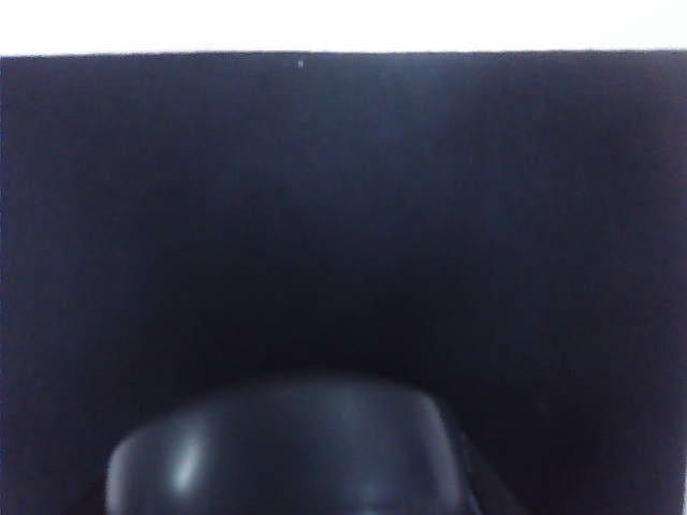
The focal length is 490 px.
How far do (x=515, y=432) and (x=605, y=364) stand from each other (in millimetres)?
26

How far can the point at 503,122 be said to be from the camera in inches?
4.20

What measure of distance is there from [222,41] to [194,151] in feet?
0.081

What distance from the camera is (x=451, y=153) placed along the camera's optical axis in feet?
0.354

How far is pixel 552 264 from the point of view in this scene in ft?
0.359

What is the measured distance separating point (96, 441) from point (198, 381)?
2.8 cm

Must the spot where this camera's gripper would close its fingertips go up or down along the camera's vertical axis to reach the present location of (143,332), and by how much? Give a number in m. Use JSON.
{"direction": "up", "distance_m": 0.020}

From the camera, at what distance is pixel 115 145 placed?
4.29 inches

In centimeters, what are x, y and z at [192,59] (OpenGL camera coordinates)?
(-3.4, 4.3, -10.7)

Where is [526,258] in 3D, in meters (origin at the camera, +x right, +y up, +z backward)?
(0.040, 0.000, -0.110)

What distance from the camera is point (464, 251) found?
0.110m

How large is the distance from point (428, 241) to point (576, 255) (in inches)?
1.29

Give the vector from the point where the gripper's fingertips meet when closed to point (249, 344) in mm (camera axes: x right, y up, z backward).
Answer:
(-14, 16, -18)

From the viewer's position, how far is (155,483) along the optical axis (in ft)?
0.275

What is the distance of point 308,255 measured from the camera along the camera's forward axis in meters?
0.112

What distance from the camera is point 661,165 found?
105mm

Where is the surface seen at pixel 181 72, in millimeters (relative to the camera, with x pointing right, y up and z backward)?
(-36, 40, -107)

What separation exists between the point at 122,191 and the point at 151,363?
40 millimetres

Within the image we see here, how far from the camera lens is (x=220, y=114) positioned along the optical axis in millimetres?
107

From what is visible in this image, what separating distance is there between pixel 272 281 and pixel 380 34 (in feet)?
0.196

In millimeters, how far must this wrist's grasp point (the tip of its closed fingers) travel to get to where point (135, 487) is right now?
30

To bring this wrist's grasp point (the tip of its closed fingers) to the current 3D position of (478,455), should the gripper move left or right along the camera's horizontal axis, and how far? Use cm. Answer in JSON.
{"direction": "right", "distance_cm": 3.2}
